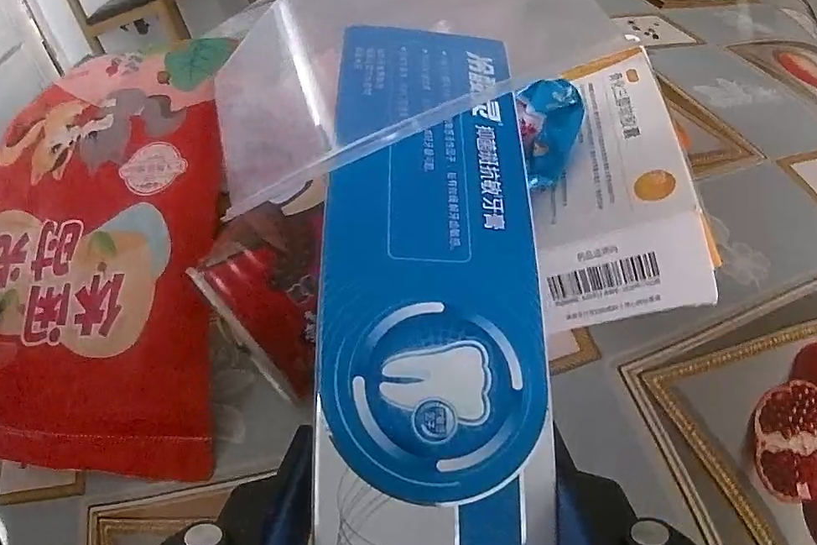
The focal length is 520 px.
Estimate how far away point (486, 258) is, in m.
0.104
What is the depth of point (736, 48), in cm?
29.6
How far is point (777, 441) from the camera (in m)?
0.135
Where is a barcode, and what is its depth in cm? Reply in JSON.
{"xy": [630, 269], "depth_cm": 15.3}
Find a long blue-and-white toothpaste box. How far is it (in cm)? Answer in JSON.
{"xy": [434, 429], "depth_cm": 9.1}
